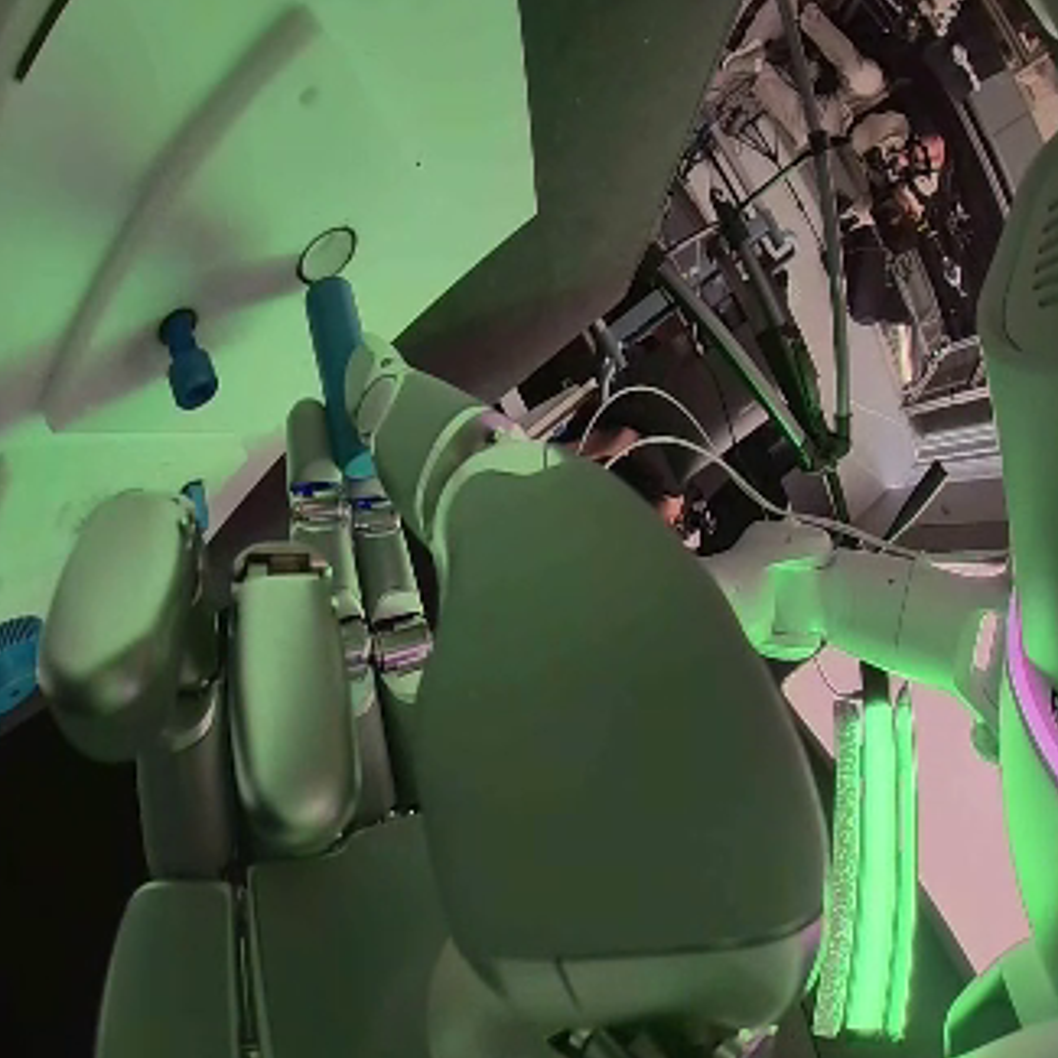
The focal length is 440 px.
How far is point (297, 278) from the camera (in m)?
0.125
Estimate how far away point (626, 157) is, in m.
0.203
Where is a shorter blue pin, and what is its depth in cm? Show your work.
Location: (187, 359)
Edge pixels: (177, 311), (199, 410)
Size in the image = √((199 − 177)² + (410 − 311)²) = 101 px
Actual size ≈ 2.4 cm
Distance from the camera = focal length × actual size / size in the image = 440 × 2.4 / 101 = 10.5 cm
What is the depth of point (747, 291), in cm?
55.5
